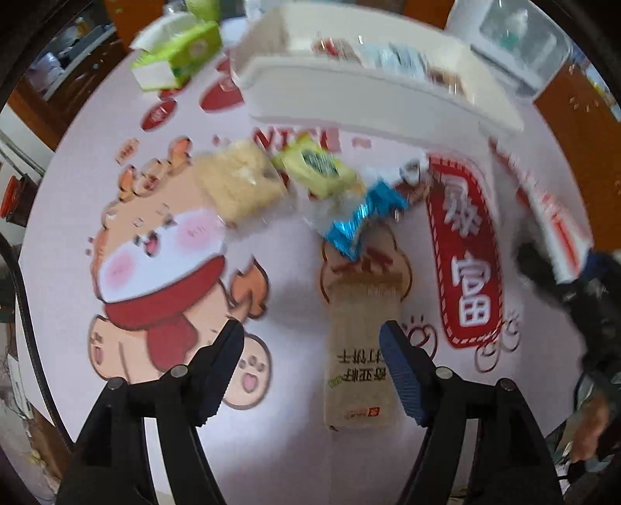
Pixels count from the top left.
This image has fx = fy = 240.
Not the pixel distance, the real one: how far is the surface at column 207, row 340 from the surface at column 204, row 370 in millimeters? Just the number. 114
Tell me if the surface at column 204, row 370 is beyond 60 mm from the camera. yes
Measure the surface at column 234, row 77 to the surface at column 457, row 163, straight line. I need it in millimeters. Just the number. 262
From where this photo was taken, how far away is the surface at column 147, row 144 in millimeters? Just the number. 219
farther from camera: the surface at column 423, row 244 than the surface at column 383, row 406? yes
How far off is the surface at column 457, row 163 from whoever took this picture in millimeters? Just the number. 229
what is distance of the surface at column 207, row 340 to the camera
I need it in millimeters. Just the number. 174
